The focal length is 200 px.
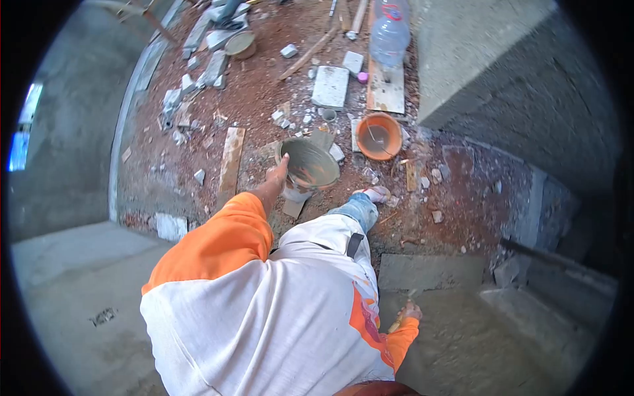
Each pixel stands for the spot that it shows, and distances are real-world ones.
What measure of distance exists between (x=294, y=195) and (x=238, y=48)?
4.206 ft

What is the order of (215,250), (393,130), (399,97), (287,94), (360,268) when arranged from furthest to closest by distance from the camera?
1. (287,94)
2. (399,97)
3. (393,130)
4. (360,268)
5. (215,250)

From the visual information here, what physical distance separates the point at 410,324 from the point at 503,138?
50.50 inches

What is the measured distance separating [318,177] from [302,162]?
0.100m

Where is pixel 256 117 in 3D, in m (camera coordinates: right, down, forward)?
(-0.440, -0.596, 1.264)

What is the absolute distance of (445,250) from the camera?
4.093 feet

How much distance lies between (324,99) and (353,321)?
1.206m

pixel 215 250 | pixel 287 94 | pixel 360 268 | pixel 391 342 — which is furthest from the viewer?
pixel 287 94

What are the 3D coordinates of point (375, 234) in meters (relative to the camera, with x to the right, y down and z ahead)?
(0.364, 0.206, 1.291)

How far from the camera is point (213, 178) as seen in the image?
1.355m

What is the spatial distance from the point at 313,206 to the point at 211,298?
1176mm

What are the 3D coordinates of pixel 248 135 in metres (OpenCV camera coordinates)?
(-0.486, -0.462, 1.270)

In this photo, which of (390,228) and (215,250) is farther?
(390,228)

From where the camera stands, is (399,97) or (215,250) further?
(399,97)

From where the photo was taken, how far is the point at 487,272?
3.963 ft

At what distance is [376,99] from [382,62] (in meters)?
0.336

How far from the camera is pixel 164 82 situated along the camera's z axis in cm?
132.9

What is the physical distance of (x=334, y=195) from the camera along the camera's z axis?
127.8 cm

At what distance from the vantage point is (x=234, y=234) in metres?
0.170

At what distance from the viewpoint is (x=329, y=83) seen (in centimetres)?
112.5

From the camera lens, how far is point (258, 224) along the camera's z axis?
0.795ft

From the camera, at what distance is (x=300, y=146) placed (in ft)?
2.623

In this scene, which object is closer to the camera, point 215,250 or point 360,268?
point 215,250
